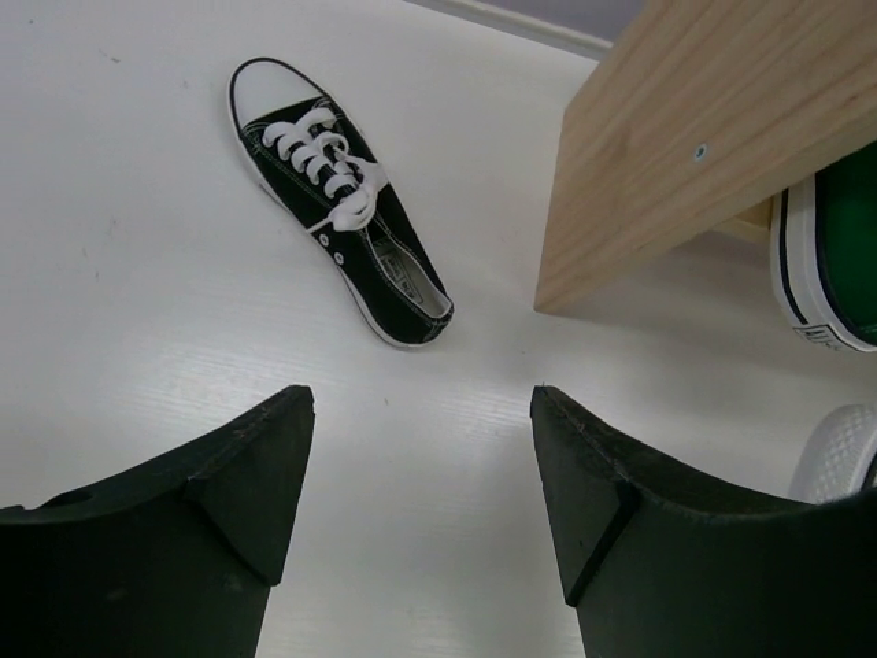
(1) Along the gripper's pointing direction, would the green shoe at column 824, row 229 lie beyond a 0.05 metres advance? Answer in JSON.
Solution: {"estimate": true}
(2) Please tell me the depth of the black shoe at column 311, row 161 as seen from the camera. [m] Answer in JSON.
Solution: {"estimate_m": 0.364}
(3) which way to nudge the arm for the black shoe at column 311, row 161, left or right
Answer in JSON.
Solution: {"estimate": "left"}
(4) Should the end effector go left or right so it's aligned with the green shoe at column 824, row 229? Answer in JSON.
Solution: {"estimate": "right"}
